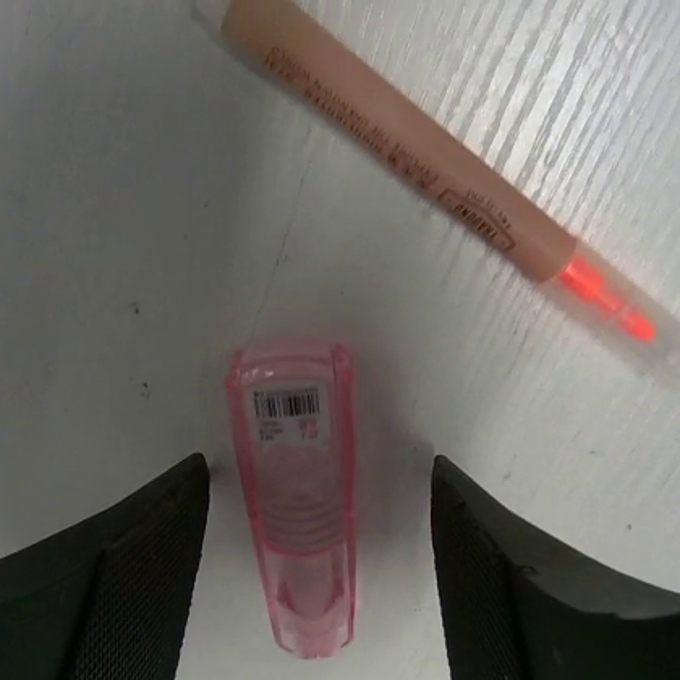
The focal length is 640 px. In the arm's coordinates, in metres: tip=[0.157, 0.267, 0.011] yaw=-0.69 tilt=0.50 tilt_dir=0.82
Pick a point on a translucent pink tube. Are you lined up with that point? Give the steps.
Translucent pink tube: pixel (295, 501)
Spot straight below the gripper: (316, 468)
Error right in the image ≈ -0.005 m
Error up in the image ≈ -0.004 m
Image right, in the arm's axes = (cos(yaw), sin(yaw)) = (cos(-0.69), sin(-0.69)) = (0.771, -0.637)
Image up, in the arm's axes = (-sin(yaw), cos(yaw)) = (0.637, 0.771)
Move = error right × image right + error up × image up = -0.005 × (0.771, -0.637) + (-0.004) × (0.637, 0.771) = (-0.006, 0.000) m
Goal = tip + move = (0.157, 0.267) + (-0.006, 0.000) = (0.151, 0.267) m
Distance to move = √((-0.006)² + 0.000²) = 0.006 m
Lined up (within 0.02 m)? 0.006 < 0.02, so yes
